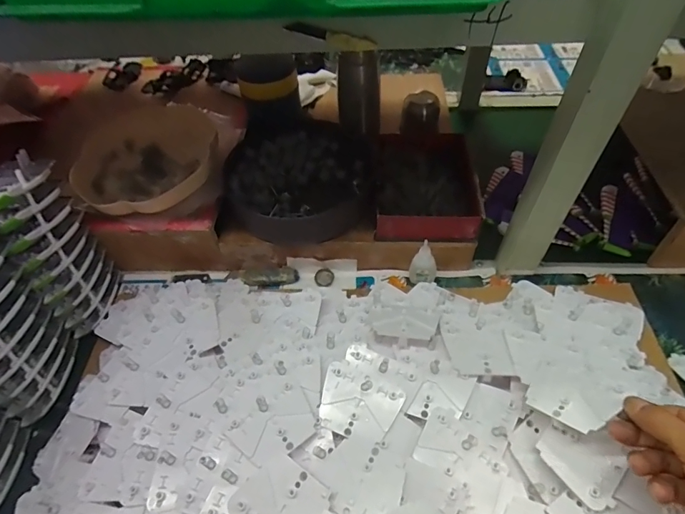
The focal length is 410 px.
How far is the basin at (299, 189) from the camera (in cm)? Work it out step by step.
Endpoints: (223, 181), (375, 181)
Physical size: about 22.1 cm
Apparent size = 375 - 223 = 152 px
Depth = focal length * physical size / apparent size = 410 * 22.1 / 152 = 59.6 cm
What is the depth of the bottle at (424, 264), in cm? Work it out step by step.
Endpoints: (425, 239), (425, 282)
Physical size: about 5.7 cm
Apparent size = 282 - 239 = 43 px
Depth = focal length * physical size / apparent size = 410 * 5.7 / 43 = 54.3 cm
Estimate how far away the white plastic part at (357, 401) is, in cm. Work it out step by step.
Endpoints: (323, 384), (395, 420)
Physical size: about 8.2 cm
Apparent size = sqrt((395 - 323)^2 + (420 - 384)^2) = 80 px
Depth = focal length * physical size / apparent size = 410 * 8.2 / 80 = 42.0 cm
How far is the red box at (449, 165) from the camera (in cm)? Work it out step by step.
Endpoints: (440, 134), (440, 241)
Physical size: about 15.2 cm
Apparent size = 241 - 134 = 107 px
Depth = focal length * physical size / apparent size = 410 * 15.2 / 107 = 58.2 cm
